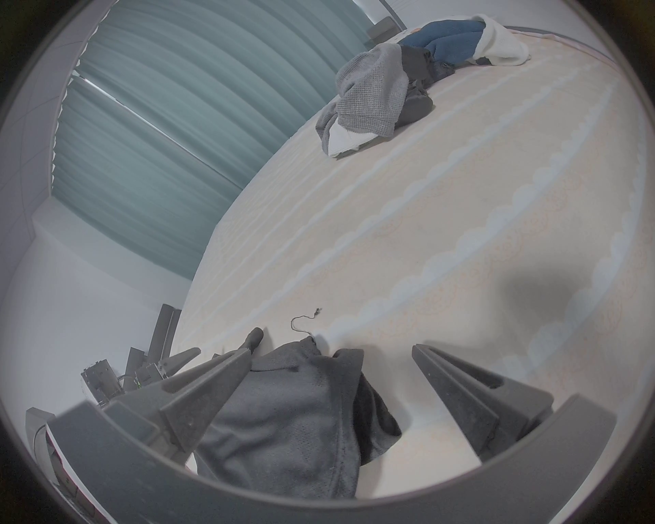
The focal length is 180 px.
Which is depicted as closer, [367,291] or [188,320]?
[367,291]

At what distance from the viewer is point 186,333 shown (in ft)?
1.714

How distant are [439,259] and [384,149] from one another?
0.598 ft

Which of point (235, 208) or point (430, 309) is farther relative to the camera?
point (235, 208)

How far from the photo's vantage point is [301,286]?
0.196 metres

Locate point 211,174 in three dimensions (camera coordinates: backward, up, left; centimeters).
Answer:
(-126.5, 75.9, 99.9)

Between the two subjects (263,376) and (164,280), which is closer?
(263,376)

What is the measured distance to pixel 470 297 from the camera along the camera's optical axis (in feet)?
0.283

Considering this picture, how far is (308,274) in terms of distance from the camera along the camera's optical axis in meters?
0.196

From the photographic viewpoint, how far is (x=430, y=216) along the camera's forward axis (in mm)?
128

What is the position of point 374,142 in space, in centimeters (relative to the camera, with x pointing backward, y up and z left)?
(-24.0, 18.7, -7.3)

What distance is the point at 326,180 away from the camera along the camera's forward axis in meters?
0.276

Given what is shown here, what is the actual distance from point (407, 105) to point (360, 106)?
0.066 meters

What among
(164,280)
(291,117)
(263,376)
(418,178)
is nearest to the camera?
(263,376)

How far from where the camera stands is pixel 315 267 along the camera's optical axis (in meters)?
0.194

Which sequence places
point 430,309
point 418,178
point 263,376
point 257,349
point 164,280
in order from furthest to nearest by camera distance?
point 164,280
point 257,349
point 418,178
point 263,376
point 430,309

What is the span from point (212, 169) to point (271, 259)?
152.2 cm

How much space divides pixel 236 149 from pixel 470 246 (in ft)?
5.332

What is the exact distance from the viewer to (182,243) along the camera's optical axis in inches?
66.29

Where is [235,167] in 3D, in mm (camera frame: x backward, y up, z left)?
(-1280, 796, 772)

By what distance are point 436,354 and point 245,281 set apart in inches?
12.28

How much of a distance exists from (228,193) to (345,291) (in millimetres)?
1704

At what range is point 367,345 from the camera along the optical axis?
118 mm
